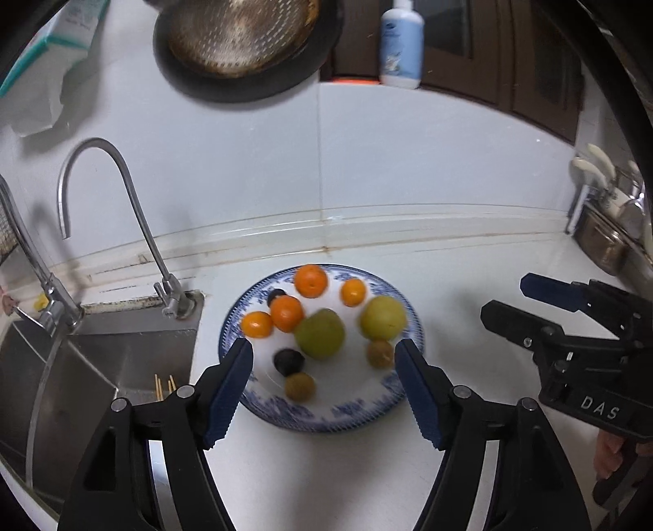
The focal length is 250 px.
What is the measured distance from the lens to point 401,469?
0.523 ft

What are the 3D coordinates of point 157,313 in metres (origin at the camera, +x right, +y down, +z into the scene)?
(-0.250, 0.054, 0.316)

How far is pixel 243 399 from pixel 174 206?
0.286m

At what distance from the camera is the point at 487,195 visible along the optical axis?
0.387 metres

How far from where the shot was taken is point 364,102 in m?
0.267

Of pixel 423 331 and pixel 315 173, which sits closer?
pixel 423 331

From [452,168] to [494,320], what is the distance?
1.069ft

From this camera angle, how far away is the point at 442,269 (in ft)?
1.170

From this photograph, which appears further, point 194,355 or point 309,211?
point 309,211

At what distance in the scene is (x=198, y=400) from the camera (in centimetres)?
6.9

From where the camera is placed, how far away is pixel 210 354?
255 mm

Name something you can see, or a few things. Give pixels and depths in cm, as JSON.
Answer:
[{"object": "plate", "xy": [350, 420], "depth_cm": 18.9}]

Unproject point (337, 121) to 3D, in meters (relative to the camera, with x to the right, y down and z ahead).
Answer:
(0.018, -0.202, 0.282)

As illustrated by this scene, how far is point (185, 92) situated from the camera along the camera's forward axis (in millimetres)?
209

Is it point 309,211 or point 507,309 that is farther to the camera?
point 309,211

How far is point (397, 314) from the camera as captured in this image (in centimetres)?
24.2

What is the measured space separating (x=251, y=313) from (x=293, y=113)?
249 millimetres

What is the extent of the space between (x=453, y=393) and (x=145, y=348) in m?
0.358
